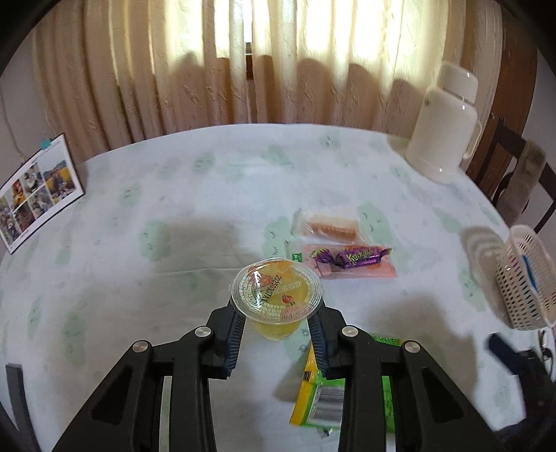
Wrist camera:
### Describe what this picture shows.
A dark two-fingered gripper holds a small clear-topped cup with yellowish contents above a white table with several colorful packages, a white cylindrical container and a basket, with curtained windows behind.

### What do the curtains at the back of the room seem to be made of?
Fabric

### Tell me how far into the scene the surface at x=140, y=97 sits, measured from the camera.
~56 centimeters

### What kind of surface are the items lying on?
A white tabletop

